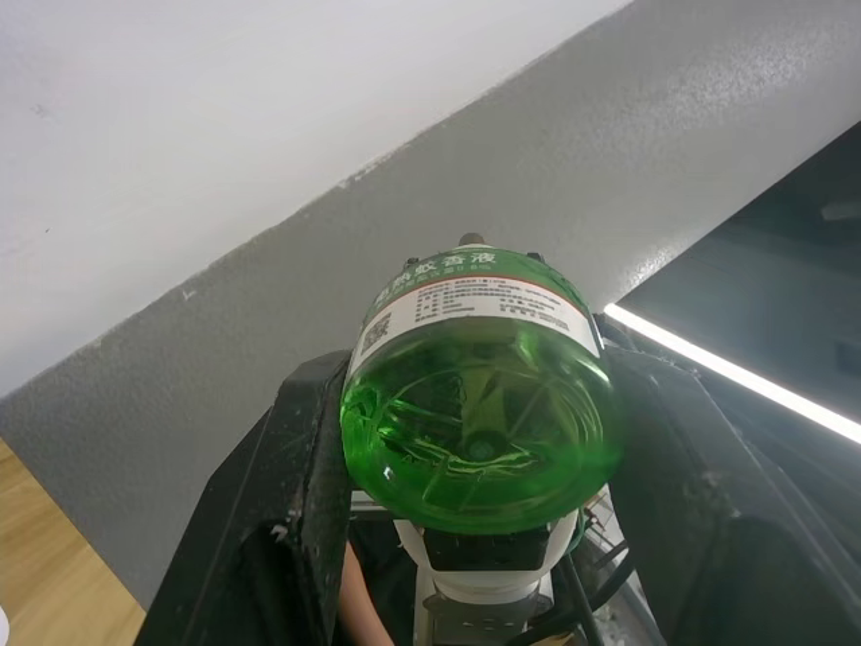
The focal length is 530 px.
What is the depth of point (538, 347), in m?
0.070
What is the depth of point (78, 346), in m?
0.647
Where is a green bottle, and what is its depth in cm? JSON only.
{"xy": [479, 416], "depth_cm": 7.5}
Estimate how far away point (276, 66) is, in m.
0.347
